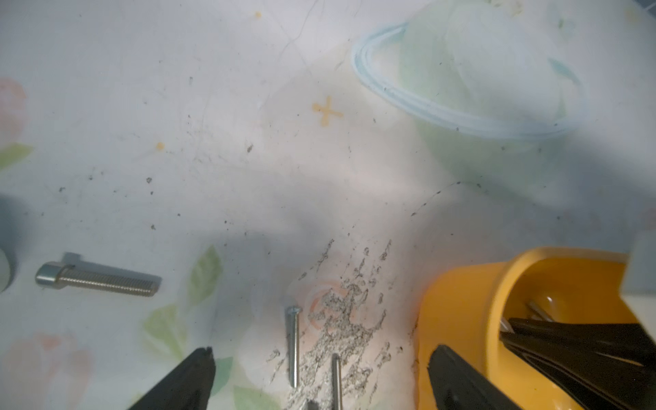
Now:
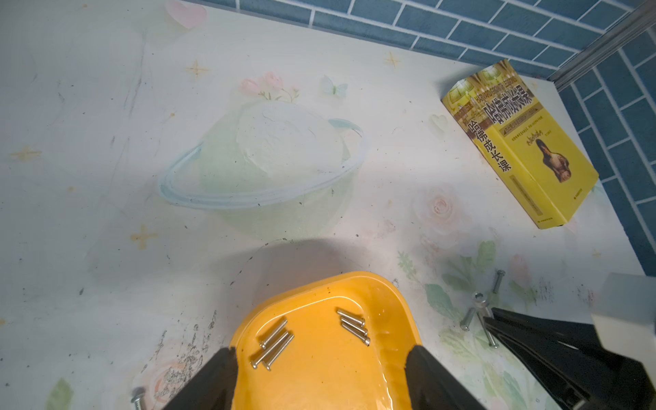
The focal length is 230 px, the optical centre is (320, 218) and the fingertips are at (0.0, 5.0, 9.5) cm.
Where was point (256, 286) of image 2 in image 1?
[439, 230]
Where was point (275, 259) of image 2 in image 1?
[465, 206]
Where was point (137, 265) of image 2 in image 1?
[314, 144]
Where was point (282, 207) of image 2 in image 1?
[482, 145]
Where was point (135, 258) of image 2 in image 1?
[314, 135]
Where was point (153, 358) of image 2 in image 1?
[314, 268]
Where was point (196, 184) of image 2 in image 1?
[393, 72]
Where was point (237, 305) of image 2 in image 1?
[416, 244]
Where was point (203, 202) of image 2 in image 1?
[397, 97]
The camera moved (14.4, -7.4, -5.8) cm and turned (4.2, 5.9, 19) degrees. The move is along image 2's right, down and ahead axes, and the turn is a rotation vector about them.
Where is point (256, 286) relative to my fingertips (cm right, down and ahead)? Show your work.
Same point in image 1: (439, 230)
Lens distortion: small
Without the rotation = (439, 230) rotated by (-4.2, -5.9, -19) degrees = (411, 212)
Shift in x = 411 - 256 = 155 px
Pixels from centre = 411 - 320 = 91 px
Depth = (focal length * move right - pixels from centre * move ahead) / shift = (230 * 14.4 - 91 * (-5.8)) / 155 = (3312 - (-527.8)) / 155 = 3839.8 / 155 = 24.8 cm
Right of the camera ≈ -7.0 cm
Down from the camera ≈ 6.8 cm
Offset = (right, down, depth) - fingertips = (-7.0, 6.8, 24.8) - (0.0, 5.0, 9.5) = (-7.0, 1.8, 15.3) cm
If I closed now, would that point be between the fingertips? no
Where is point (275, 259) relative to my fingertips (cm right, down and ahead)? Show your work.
Same point in image 1: (465, 206)
Lens distortion: small
Without the rotation = (465, 206) rotated by (-4.2, -5.9, -19) degrees = (425, 183)
Shift in x = 425 - 275 = 150 px
Pixels from centre = 425 - 320 = 105 px
Depth = (focal length * move right - pixels from centre * move ahead) / shift = (230 * 14.4 - 105 * (-5.8)) / 150 = (3312 - (-609)) / 150 = 3921 / 150 = 26.1 cm
Right of the camera ≈ -5.1 cm
Down from the camera ≈ 4.3 cm
Offset = (right, down, depth) - fingertips = (-5.1, 4.3, 26.1) - (0.0, 5.0, 9.5) = (-5.1, -0.7, 16.6) cm
If I closed now, would that point be between the fingertips? no
